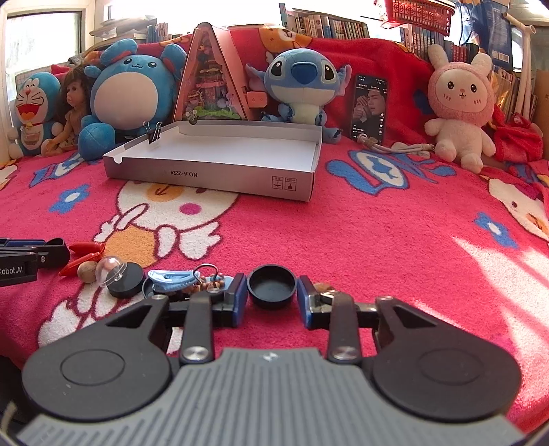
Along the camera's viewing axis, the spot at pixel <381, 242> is 221 mm out.
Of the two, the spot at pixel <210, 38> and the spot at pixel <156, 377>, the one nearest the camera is the spot at pixel <156, 377>.
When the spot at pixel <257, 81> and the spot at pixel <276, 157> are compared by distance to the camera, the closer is the spot at pixel <276, 157>.
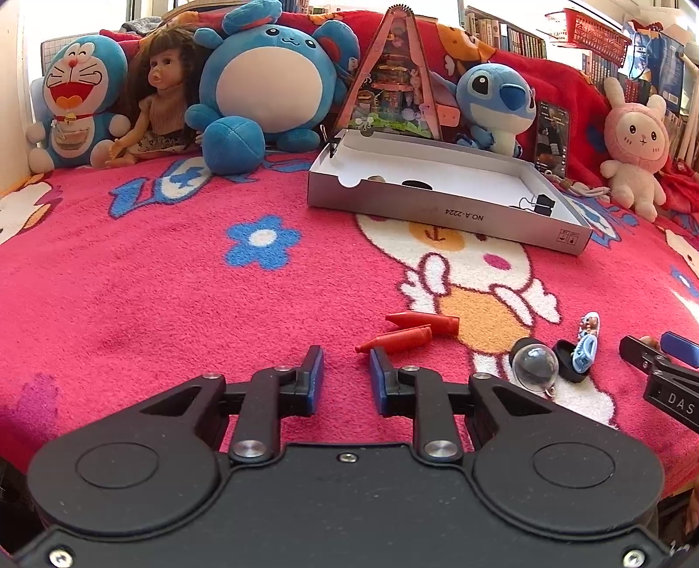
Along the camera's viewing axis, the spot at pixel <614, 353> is 184 mm out.
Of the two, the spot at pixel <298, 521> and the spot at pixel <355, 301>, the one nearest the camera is the spot at pixel <298, 521>.
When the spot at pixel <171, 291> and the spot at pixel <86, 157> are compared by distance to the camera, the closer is the spot at pixel <171, 291>.
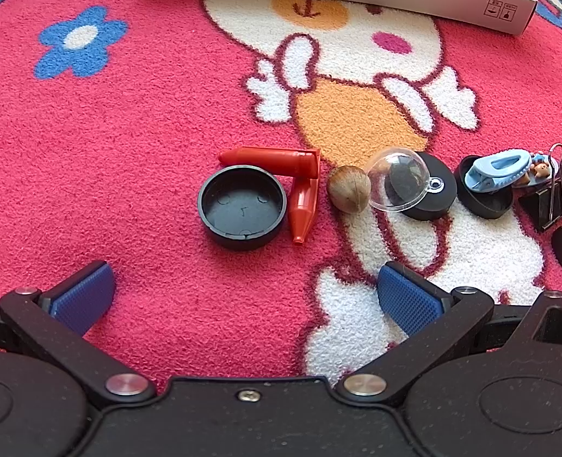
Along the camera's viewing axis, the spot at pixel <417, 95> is 205 mm out.
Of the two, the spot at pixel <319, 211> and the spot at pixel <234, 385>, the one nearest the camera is the spot at pixel <234, 385>.
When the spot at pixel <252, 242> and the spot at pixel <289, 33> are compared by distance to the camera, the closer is the spot at pixel <252, 242>.
